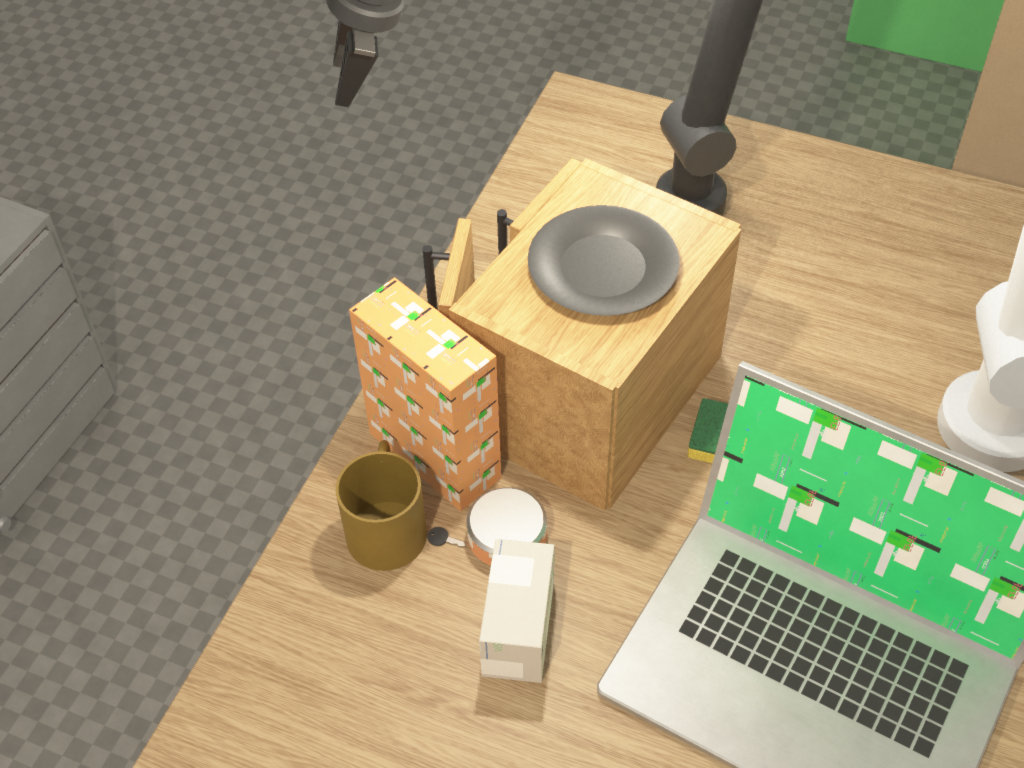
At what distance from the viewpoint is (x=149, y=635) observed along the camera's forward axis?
2.376 meters

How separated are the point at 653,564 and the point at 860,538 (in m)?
0.216

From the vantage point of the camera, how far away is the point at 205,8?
136.77 inches

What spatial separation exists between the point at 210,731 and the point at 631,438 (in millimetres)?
515

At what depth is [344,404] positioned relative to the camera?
2681 mm

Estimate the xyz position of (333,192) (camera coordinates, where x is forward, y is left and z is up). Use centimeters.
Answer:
(305.1, 39.7, 42.6)

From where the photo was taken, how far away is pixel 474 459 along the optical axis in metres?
1.441

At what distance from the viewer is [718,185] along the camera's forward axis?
174.5cm

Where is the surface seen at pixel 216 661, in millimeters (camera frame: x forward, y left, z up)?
(1382, 298, -280)

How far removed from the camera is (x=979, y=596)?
1325 millimetres

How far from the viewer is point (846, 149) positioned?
1833mm

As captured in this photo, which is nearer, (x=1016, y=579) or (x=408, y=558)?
(x=1016, y=579)

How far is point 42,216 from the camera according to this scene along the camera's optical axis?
2.339 metres

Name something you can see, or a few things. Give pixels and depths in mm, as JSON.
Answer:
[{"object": "key", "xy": [442, 538], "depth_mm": 1463}, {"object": "mug", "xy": [379, 498], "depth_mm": 1486}]

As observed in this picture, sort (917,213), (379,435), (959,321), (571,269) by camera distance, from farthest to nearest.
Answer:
(917,213)
(959,321)
(379,435)
(571,269)

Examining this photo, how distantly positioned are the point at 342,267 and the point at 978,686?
185.1 cm

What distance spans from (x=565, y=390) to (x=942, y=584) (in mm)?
414

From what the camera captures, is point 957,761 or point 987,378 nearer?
point 957,761
